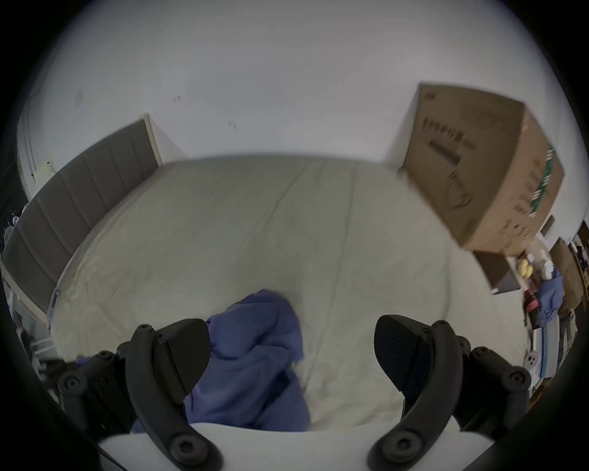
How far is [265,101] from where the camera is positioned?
699mm

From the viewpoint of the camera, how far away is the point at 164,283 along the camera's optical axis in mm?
305

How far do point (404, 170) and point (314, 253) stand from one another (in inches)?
26.88

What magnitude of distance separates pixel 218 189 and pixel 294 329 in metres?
0.491

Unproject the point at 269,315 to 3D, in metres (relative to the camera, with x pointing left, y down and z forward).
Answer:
(0.039, 0.125, 0.255)

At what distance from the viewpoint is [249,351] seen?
224mm

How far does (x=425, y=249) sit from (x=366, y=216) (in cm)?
18.4

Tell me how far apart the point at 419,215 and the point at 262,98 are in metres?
0.857

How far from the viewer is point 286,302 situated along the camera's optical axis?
286mm

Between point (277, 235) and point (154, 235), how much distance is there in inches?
14.27

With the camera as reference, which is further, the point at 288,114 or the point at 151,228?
the point at 288,114

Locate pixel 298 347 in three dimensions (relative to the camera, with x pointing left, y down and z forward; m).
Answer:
(-0.007, 0.166, 0.228)

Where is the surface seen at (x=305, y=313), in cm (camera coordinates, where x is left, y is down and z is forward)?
(-1.8, 13.2, 27.7)

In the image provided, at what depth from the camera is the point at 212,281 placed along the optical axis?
0.314m

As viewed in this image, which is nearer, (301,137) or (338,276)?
(338,276)

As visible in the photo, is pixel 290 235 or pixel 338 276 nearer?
pixel 338 276

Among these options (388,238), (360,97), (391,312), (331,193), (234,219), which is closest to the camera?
(391,312)

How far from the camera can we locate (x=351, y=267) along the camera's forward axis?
33.8 centimetres

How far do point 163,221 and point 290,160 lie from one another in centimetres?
53.2

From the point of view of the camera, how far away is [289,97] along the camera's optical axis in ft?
2.233

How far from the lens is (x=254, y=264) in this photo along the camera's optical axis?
13.52 inches

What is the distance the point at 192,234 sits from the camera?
15.76 inches

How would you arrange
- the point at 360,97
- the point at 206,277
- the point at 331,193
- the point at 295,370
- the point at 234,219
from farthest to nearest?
the point at 360,97 → the point at 331,193 → the point at 234,219 → the point at 206,277 → the point at 295,370
